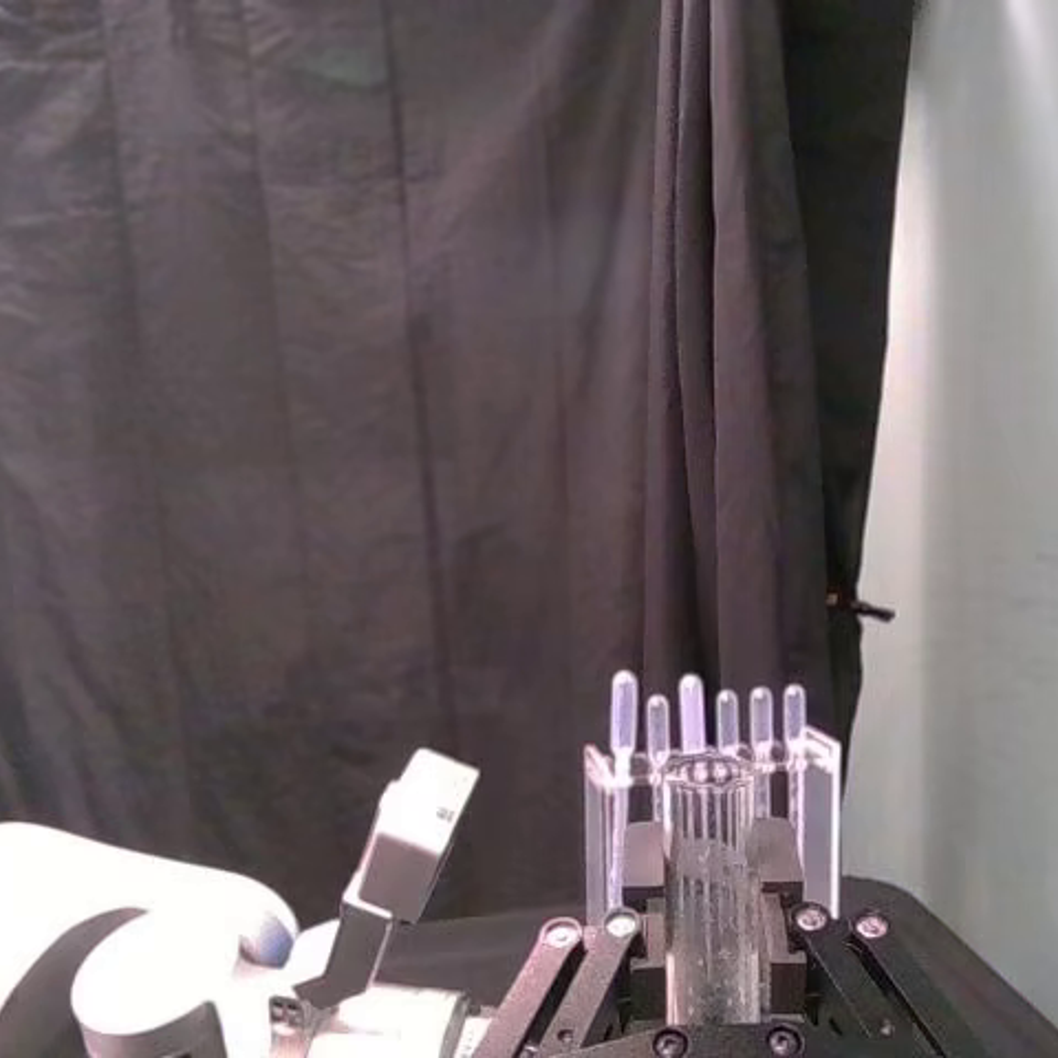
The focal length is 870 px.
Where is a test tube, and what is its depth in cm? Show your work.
Position in the image: (715, 887)
Edges: (667, 888), (759, 887)
Size in pixels = √((759 − 667)² + (888 − 887)²) = 92 px
Physical size ≈ 1.6 cm
Distance = focal length × physical size / size in pixels = 870 × 1.6 / 92 = 15.1 cm
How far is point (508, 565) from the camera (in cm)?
122.1
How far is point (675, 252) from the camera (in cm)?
101.9
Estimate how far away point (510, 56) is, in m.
1.178
